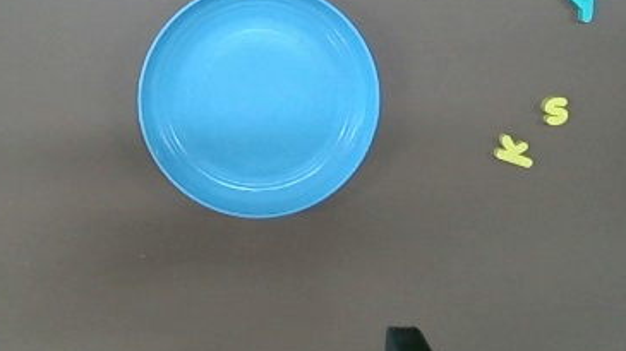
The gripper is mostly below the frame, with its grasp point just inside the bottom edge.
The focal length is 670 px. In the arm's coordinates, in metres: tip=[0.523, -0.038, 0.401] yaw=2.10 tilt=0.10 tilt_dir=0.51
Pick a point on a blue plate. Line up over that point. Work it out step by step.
Blue plate: at (259, 88)
Spot straight below the gripper: (221, 75)
Offset right in the picture: about 0.032 m
Offset up in the picture: about -0.011 m
Picture right, in the arm's axes = (cos(yaw), sin(yaw)) = (cos(2.10), sin(2.10)) = (-0.505, 0.863)
Picture up, in the arm's axes = (-sin(yaw), cos(yaw)) = (-0.863, -0.505)
Move = offset right * picture right + offset up * picture up = 0.032 * (-0.505, 0.863) + (-0.011) * (-0.863, -0.505) = (-0.007, 0.033) m
Goal = tip + move = (0.523, -0.038) + (-0.007, 0.033) = (0.516, -0.005) m
Distance to move = sqrt((-0.007)^2 + 0.033^2) = 0.034 m
Lined up already (within 0.02 m)? 0.034 >= 0.02, so no
